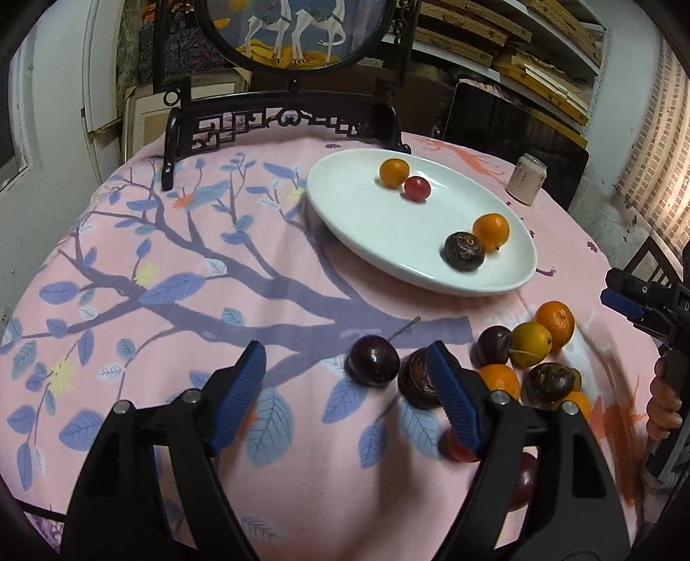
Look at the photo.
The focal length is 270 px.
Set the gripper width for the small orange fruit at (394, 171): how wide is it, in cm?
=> Roughly 3.5cm
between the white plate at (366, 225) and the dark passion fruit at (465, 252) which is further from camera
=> The white plate
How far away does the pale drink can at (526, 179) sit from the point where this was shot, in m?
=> Roughly 0.388m
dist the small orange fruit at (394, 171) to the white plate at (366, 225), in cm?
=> Roughly 9.8cm
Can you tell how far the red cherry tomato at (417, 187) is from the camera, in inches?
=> Roughly 11.3in
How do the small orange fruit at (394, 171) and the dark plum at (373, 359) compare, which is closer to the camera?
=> The dark plum
